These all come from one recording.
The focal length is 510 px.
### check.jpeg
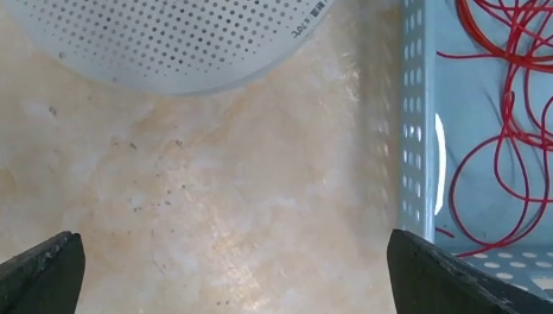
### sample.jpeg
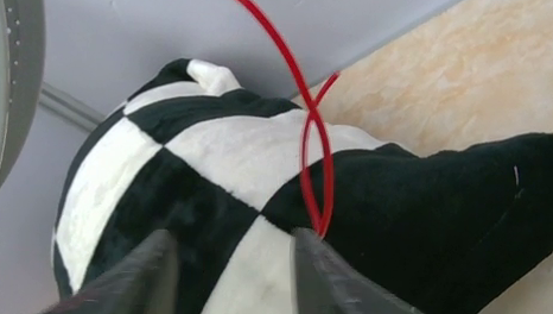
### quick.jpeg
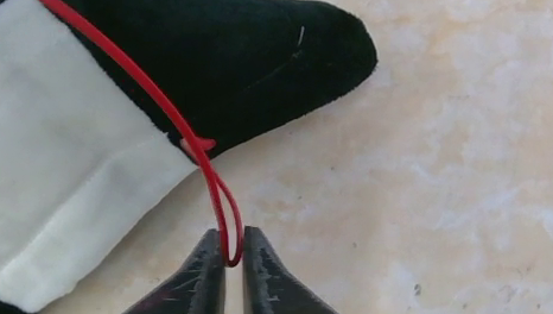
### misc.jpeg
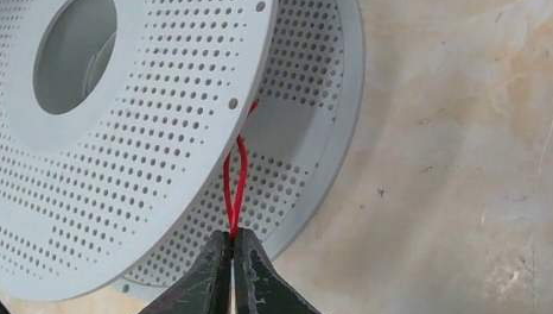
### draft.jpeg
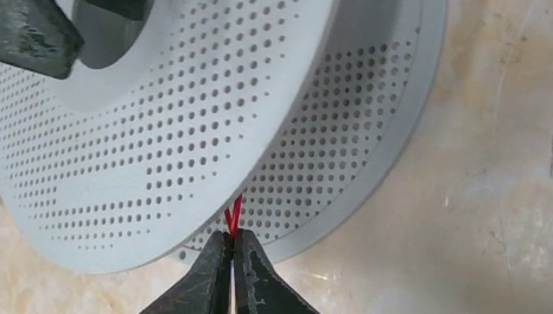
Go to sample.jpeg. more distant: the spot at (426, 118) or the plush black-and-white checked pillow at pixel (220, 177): the spot at (426, 118)
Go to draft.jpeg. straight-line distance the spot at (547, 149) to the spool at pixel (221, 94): 9.5 centimetres
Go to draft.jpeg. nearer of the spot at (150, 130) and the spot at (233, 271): the spot at (233, 271)
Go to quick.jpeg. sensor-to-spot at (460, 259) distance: 29.4 centimetres
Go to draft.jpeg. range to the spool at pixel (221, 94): 13.9 centimetres
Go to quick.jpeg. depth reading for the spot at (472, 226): 30.2 centimetres
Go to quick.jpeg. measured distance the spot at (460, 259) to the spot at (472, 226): 2.1 centimetres
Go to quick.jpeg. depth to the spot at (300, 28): 28.7 centimetres
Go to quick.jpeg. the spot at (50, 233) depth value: 28.5 centimetres
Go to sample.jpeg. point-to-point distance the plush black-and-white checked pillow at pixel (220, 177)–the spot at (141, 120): 18.3 centimetres
